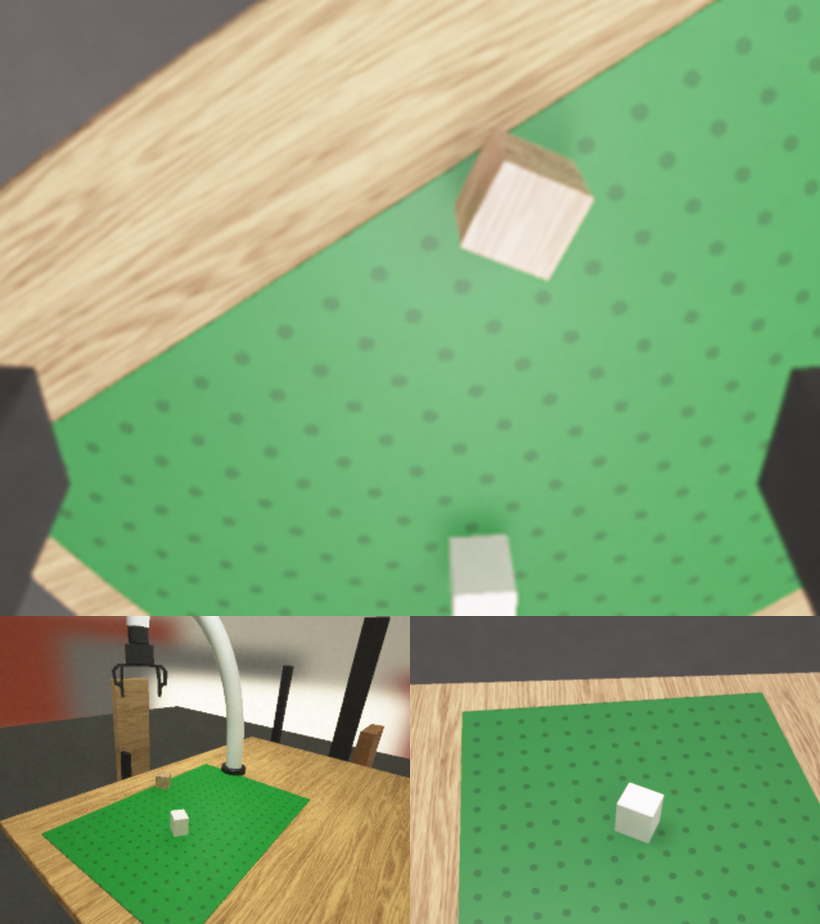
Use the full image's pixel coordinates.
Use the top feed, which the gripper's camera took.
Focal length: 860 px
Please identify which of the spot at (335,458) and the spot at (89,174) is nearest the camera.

The spot at (89,174) is nearer.

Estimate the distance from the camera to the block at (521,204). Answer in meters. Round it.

Around 0.33 m.

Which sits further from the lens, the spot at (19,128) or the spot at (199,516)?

The spot at (19,128) is the more distant one.

